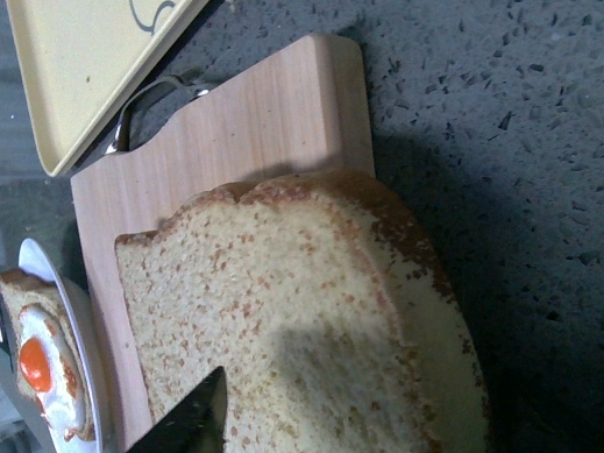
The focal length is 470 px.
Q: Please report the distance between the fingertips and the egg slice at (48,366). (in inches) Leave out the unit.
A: 12.3
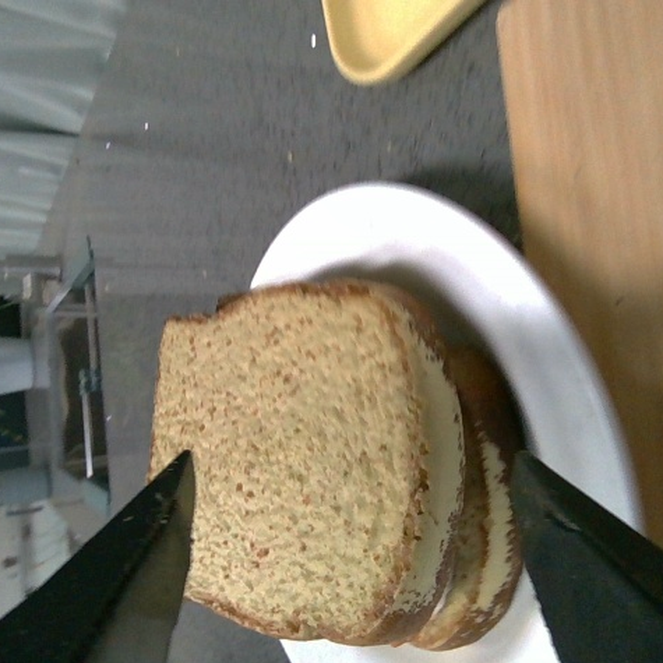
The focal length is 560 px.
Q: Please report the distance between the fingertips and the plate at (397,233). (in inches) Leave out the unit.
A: 3.4
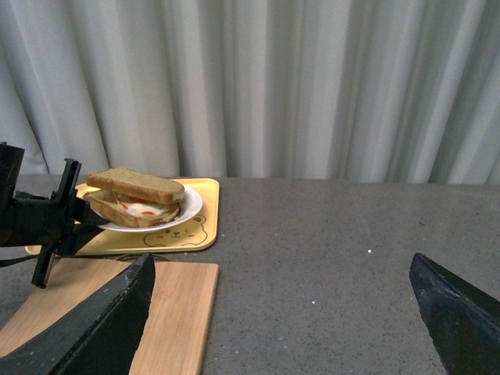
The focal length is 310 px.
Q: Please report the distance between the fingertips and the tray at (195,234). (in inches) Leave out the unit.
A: 17.2
